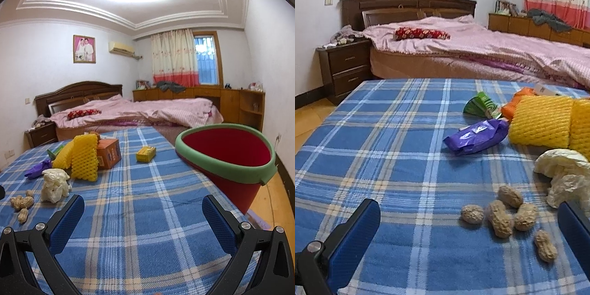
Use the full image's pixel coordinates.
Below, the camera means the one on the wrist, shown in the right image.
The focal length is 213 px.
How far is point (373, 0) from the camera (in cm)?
164.6
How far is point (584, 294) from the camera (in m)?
0.104
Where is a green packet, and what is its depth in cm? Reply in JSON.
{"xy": [481, 103], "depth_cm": 30.2}
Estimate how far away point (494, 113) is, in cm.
32.1
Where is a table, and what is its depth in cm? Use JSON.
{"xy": [410, 153], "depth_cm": 23.3}
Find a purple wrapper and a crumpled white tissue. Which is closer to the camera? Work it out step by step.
Purple wrapper: at (474, 138), depth ≈ 23.3 cm
Crumpled white tissue: at (567, 174), depth ≈ 17.7 cm
Compare the depths: 17.7 < 23.3
Answer: crumpled white tissue
